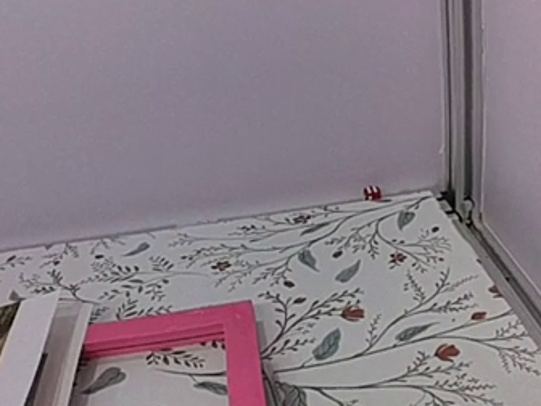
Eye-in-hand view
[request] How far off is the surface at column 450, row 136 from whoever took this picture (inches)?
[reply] approximately 20.4 in
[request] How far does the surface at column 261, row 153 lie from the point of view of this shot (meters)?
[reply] approximately 0.522 m
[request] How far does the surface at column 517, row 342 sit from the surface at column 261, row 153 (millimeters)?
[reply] approximately 297 mm
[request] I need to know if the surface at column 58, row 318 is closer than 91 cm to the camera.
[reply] yes
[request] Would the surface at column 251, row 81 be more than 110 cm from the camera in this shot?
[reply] no
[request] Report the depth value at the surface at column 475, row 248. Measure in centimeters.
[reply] approximately 41.3 cm
